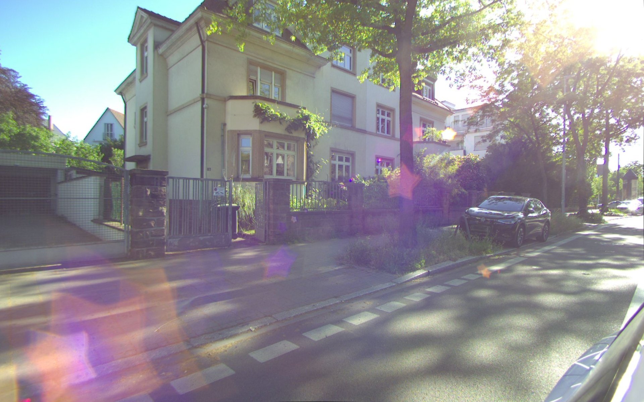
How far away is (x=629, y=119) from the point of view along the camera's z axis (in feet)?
100

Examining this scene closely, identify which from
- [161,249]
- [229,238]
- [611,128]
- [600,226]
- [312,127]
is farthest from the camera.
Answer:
[611,128]

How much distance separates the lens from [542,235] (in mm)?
12394

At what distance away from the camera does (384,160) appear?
19.1 m

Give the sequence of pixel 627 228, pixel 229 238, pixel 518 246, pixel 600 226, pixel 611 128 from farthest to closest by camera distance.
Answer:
pixel 611 128
pixel 600 226
pixel 627 228
pixel 518 246
pixel 229 238

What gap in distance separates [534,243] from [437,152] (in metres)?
12.6

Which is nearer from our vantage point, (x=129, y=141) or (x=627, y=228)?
(x=627, y=228)

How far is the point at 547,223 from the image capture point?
12.4 metres

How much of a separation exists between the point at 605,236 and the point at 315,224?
1208 cm

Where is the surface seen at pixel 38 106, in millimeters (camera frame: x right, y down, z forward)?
(-32873, -10275, 39174)

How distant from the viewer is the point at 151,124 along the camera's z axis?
1588 centimetres

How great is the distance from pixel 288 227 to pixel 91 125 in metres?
56.9

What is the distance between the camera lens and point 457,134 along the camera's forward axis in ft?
136

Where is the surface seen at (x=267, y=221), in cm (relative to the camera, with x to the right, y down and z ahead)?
(-144, 67, 943)

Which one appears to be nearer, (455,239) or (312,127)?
(455,239)

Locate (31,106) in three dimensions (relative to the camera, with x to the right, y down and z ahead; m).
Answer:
(-32.99, -10.03, 38.38)

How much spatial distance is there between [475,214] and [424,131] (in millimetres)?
13609

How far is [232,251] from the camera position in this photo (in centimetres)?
782

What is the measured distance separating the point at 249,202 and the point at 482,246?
7.86 meters

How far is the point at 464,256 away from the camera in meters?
8.09

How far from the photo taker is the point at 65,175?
59.4 feet

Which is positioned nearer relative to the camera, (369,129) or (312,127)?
(312,127)

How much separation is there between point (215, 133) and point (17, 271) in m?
8.60
